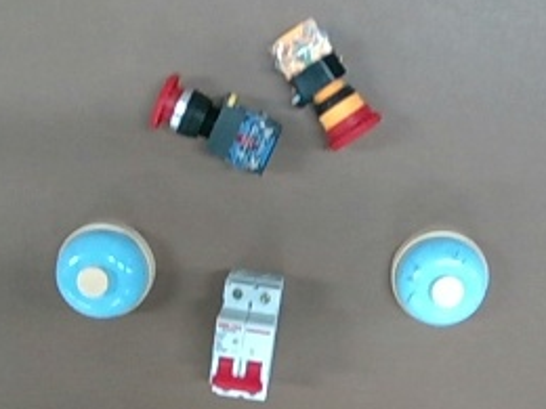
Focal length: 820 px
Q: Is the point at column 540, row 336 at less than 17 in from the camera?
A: No
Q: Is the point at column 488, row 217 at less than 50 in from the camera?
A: Yes
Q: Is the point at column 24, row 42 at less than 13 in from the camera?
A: No
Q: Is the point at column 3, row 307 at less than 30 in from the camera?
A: Yes
